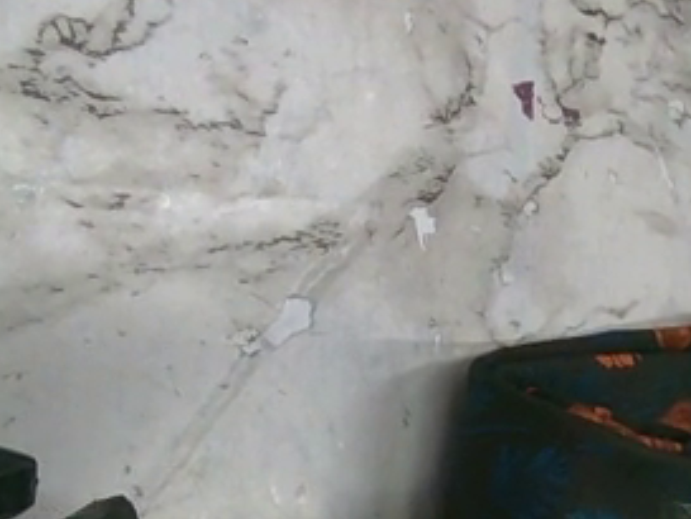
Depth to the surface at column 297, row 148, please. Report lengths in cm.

20.8 centimetres

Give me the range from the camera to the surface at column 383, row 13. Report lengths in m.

0.222 metres

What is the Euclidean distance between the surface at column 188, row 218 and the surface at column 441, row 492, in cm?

8.8 centimetres

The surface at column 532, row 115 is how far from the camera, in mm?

249 millimetres

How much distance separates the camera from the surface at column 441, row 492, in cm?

22.9 centimetres

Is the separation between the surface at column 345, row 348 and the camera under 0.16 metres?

No

